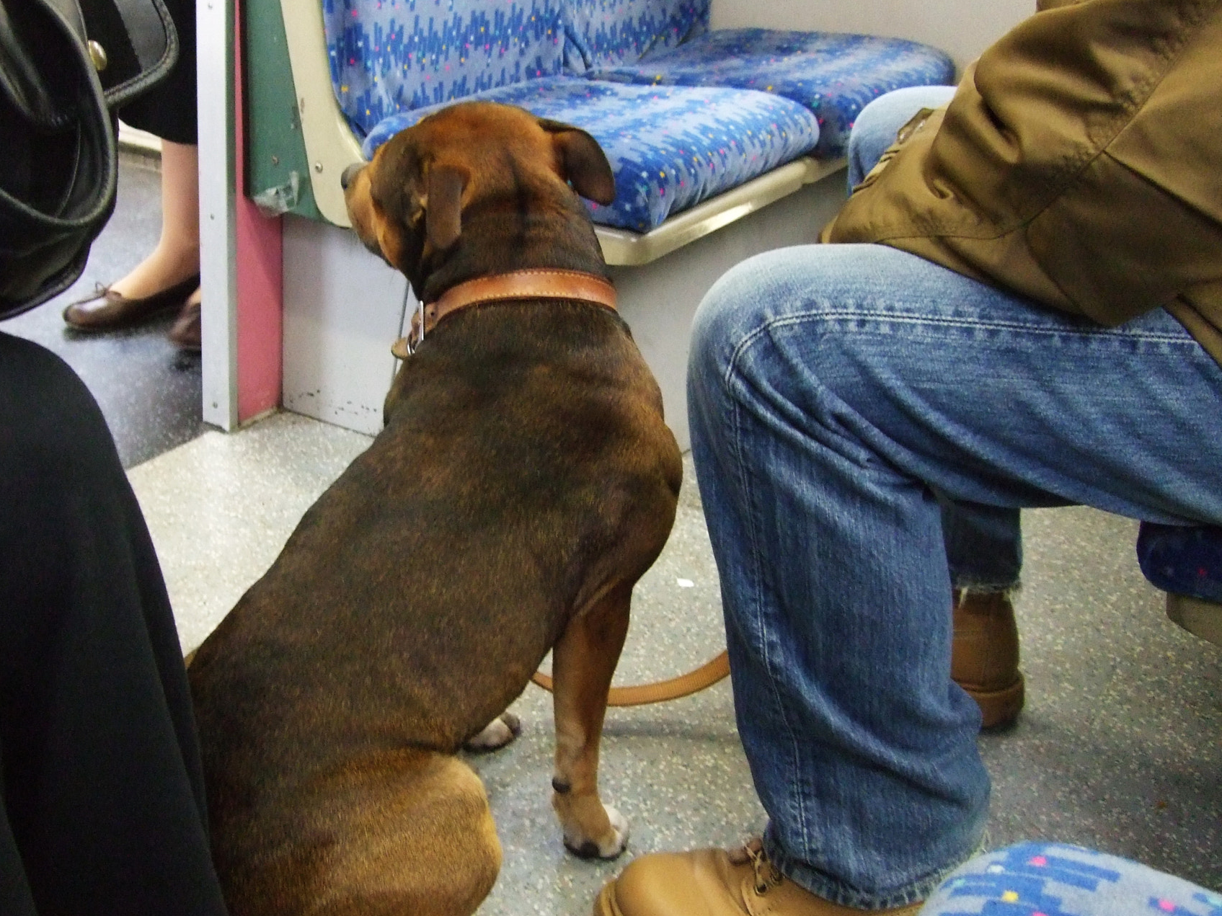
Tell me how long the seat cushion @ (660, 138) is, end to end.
In the real world, the longest dimension of the seat cushion @ (660, 138) is about 0.4 m.

